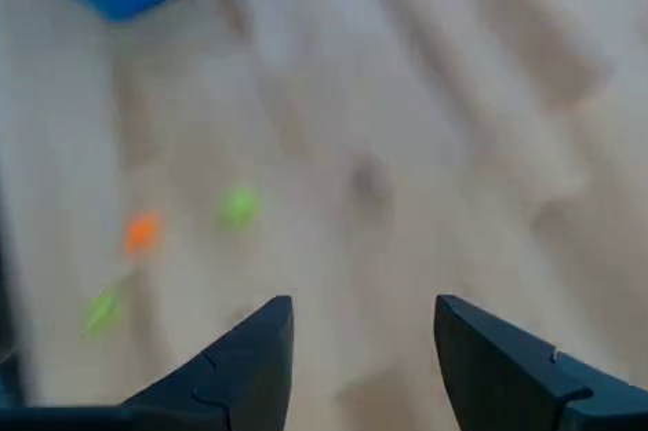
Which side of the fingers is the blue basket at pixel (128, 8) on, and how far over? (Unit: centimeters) 16.5cm to the left.
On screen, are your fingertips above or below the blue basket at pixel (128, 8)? Below.
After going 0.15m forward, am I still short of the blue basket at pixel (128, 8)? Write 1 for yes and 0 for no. 1
